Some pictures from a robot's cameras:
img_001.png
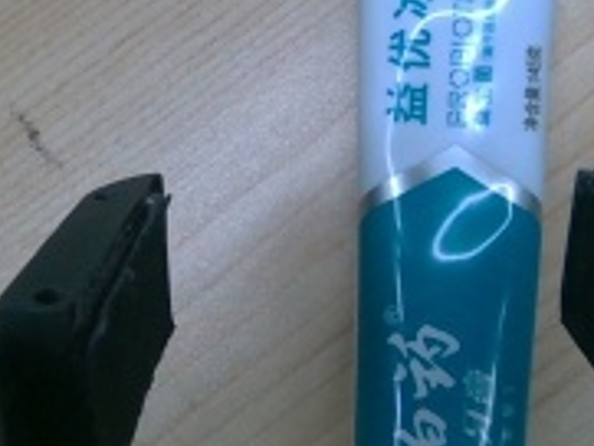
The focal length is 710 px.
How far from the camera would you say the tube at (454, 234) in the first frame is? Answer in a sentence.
I'd say 13.5 centimetres.

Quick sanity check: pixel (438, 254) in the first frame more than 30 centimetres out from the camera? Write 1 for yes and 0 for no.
0

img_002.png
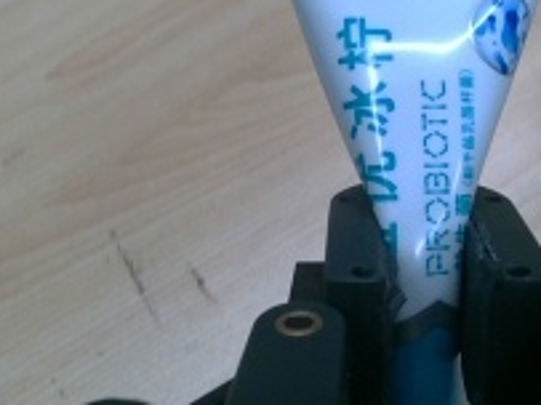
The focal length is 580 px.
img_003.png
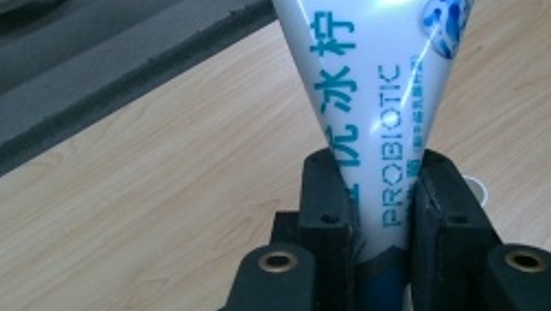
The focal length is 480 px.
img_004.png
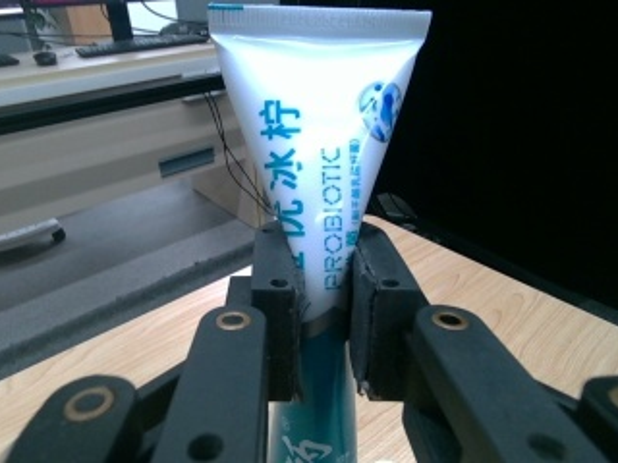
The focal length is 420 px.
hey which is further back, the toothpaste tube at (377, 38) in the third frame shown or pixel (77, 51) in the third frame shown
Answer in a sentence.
My answer is pixel (77, 51) in the third frame shown.

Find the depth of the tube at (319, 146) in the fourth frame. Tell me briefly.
Estimated at 8.3 centimetres.

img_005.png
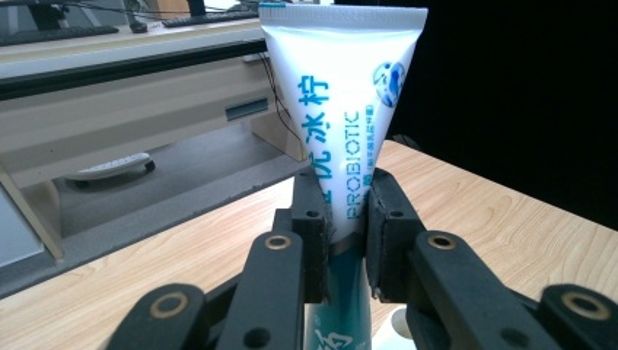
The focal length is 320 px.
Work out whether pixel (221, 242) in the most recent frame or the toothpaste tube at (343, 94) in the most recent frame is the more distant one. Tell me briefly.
Pixel (221, 242) in the most recent frame, by depth.

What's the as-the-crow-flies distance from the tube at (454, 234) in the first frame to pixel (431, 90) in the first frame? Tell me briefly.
Approximately 2.8 centimetres.

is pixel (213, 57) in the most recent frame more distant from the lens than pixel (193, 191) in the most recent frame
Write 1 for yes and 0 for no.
0

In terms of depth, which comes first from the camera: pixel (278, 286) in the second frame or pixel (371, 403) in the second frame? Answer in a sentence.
Pretty sure it's pixel (371, 403) in the second frame.

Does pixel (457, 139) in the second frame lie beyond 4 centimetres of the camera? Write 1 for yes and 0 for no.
1

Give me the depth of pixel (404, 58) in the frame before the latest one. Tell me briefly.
Estimated at 8.2 centimetres.

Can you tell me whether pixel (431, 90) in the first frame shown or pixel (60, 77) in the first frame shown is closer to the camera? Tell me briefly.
Going with pixel (431, 90) in the first frame shown.

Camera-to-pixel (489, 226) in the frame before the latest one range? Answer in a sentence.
It's about 84.9 centimetres away.

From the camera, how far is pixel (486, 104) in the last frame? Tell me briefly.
Looks like 72.7 centimetres.

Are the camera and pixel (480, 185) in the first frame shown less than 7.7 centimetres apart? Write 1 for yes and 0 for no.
0

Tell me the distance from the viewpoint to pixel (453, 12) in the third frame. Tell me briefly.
Roughly 8.0 centimetres.

